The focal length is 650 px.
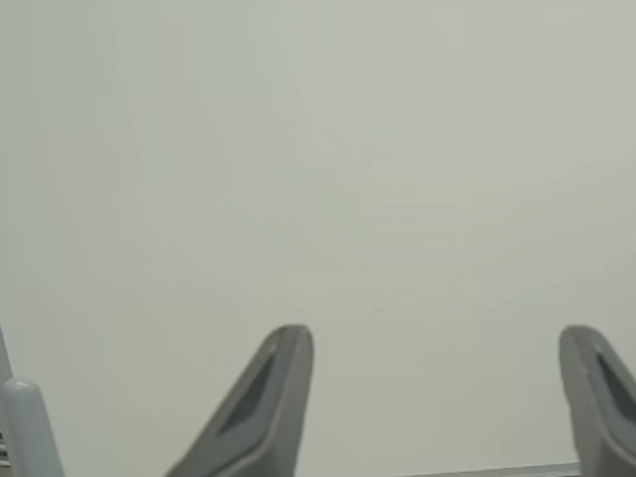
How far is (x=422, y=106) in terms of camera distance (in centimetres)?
64.8

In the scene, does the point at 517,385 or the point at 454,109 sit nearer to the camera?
the point at 454,109

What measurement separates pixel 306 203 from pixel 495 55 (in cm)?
24.0

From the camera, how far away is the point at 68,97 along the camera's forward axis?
67.1cm

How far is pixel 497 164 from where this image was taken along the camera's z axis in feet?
2.160

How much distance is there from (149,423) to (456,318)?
1.218 ft

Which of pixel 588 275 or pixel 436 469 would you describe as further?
pixel 436 469

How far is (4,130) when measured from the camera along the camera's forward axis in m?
0.685

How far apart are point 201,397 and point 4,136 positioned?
32.6cm

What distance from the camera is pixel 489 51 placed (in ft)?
2.054

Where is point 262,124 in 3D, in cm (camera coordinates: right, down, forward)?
(-5.0, -10.9, 66.5)

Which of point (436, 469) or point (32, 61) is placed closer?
point (32, 61)

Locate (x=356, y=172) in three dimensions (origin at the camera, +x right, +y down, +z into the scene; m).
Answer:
(0.041, -0.067, 0.672)

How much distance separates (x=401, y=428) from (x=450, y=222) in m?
0.263

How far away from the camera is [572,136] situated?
0.643 m

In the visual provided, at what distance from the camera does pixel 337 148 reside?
26.25 inches

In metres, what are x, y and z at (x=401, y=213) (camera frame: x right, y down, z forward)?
(0.089, -0.027, 0.682)

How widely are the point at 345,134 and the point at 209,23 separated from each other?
6.14 inches

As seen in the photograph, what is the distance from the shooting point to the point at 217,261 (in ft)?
2.334

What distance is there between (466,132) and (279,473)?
60.4cm

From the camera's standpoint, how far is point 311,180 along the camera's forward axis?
2.226ft
